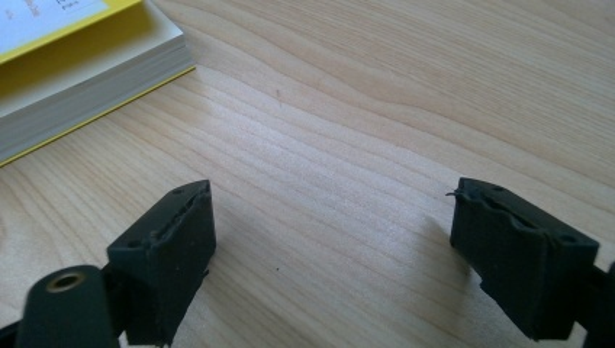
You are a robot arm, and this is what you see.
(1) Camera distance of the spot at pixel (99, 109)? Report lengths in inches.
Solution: 5.0 inches
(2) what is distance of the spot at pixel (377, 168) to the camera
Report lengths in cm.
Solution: 11.7 centimetres
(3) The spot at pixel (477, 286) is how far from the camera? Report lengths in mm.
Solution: 97 millimetres
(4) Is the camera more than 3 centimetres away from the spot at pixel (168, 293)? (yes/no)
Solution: yes
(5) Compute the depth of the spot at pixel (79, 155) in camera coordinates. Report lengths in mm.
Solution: 119 millimetres
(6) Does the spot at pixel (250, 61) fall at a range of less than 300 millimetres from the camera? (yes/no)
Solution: yes
